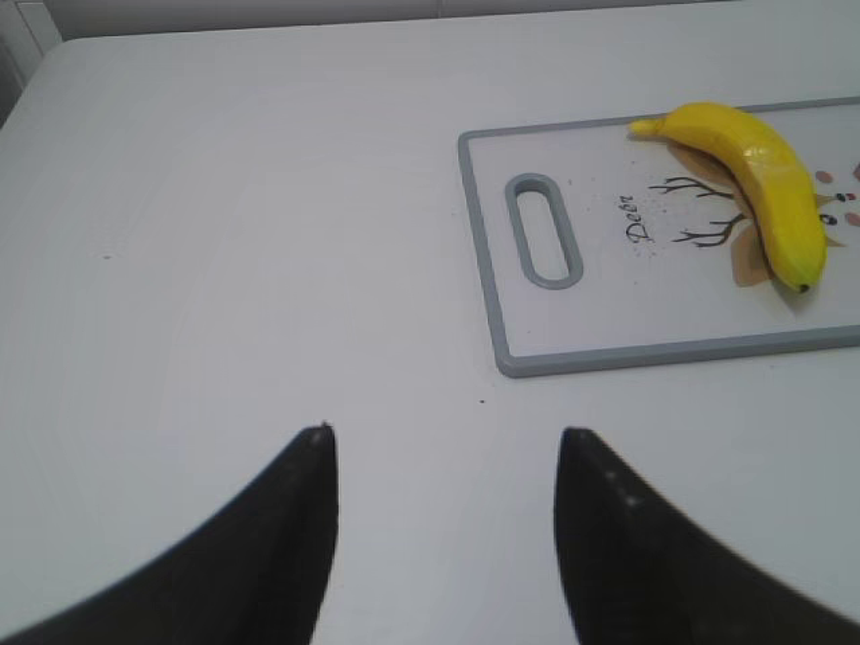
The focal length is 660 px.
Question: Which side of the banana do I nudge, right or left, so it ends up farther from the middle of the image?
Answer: left

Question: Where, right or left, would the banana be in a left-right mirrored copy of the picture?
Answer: left

